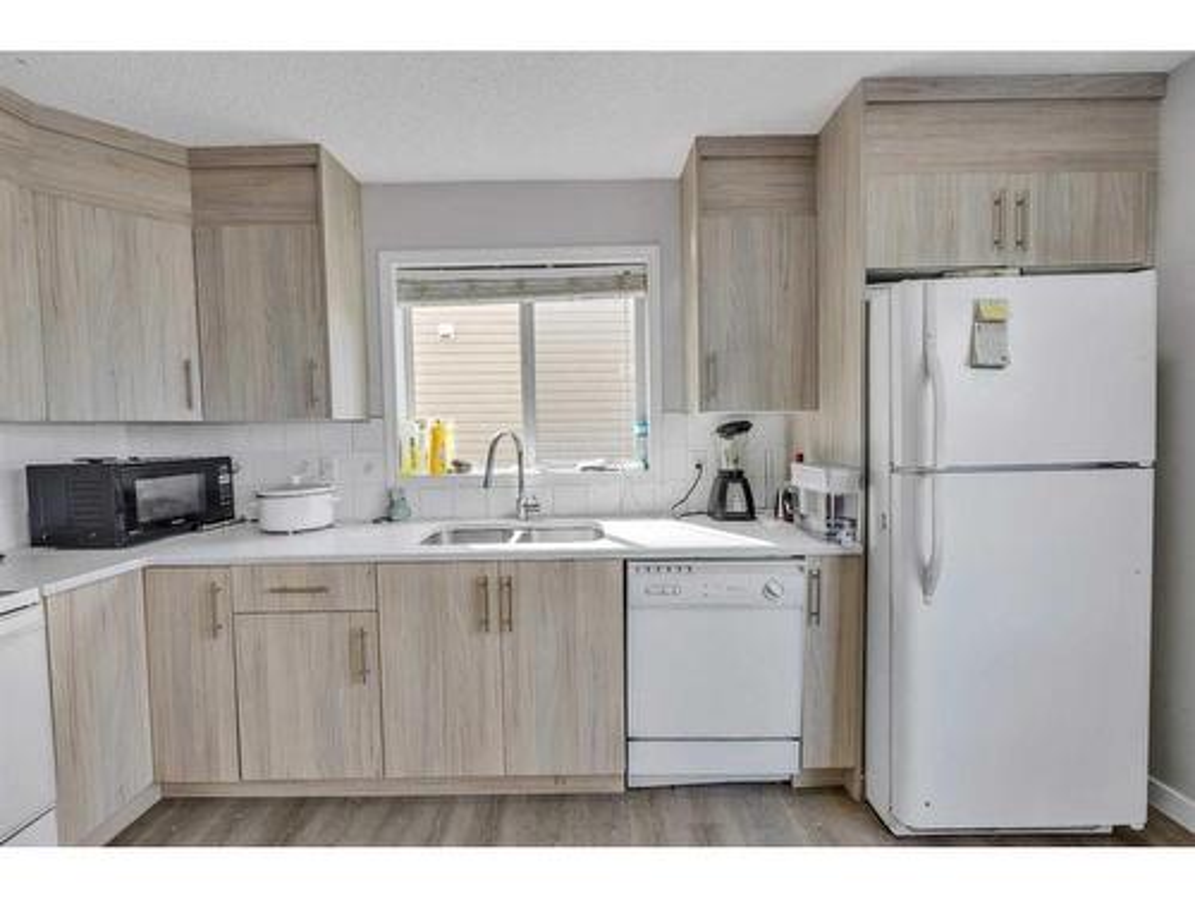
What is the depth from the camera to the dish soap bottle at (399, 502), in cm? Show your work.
Opposite edges: (397, 486), (397, 522)
Actual span across the view ≈ 15.3 cm
Span in the image = 522 - 486 = 36 px
Focal length ≈ 620 px
Depth = focal length * actual span / span in the image = 620 * 15.3 / 36 = 263.5 cm
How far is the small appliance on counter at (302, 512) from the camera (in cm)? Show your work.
Opposite edges: (256, 511), (336, 509)
Actual span across the view ≈ 30.2 cm
Span in the image = sqrt((336 - 256)^2 + (511 - 509)^2) = 80 px
Depth = focal length * actual span / span in the image = 620 * 30.2 / 80 = 234.1 cm
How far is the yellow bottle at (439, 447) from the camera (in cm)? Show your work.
Opposite edges: (437, 419), (437, 475)
Actual span across the view ≈ 24.9 cm
Span in the image = 475 - 419 = 56 px
Depth = focal length * actual span / span in the image = 620 * 24.9 / 56 = 275.7 cm
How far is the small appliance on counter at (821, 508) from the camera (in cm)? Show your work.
Opposite edges: (827, 464), (828, 541)
Actual span across the view ≈ 26.1 cm
Span in the image = sqrt((828 - 827)^2 + (541 - 464)^2) = 77 px
Depth = focal length * actual span / span in the image = 620 * 26.1 / 77 = 210.2 cm
